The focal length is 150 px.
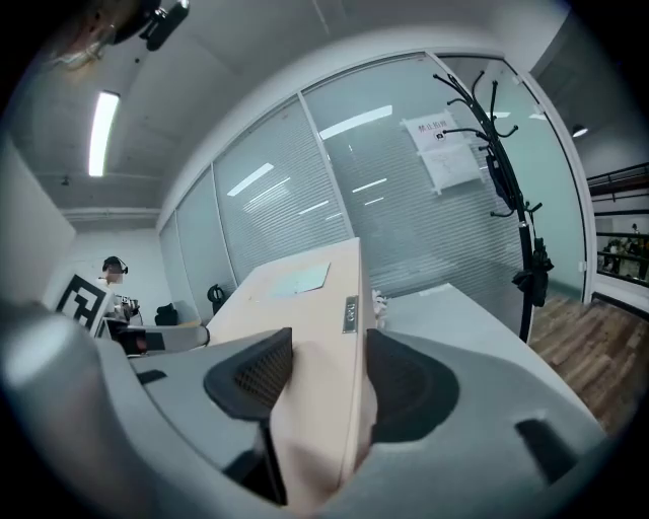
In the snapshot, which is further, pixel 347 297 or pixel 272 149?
pixel 272 149

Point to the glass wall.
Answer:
(385,203)

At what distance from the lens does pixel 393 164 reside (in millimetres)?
731

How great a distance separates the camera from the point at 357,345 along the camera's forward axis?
99 millimetres

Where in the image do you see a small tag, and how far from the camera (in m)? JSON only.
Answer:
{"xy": [350, 314], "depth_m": 0.118}

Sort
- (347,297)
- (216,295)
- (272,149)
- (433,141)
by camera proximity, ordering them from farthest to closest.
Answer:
(216,295), (272,149), (433,141), (347,297)

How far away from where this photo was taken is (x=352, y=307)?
0.400ft

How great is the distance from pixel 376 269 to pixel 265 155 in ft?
3.736

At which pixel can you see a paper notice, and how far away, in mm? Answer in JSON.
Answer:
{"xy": [446, 152], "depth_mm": 609}

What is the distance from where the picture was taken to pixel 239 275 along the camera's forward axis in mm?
1210

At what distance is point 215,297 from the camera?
1.179 meters

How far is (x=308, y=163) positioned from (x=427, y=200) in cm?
74.1

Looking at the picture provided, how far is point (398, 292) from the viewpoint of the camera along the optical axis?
2.654ft

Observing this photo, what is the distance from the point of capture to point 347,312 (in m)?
0.120

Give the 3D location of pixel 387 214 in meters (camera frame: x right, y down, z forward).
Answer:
(0.336, -0.225, 0.784)

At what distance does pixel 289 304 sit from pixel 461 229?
3.054 feet

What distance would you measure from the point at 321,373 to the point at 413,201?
2.863 feet

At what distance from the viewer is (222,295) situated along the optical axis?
1.269 meters

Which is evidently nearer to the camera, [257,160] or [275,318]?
[275,318]

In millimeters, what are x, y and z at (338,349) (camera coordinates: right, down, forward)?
(9, 68, 100)
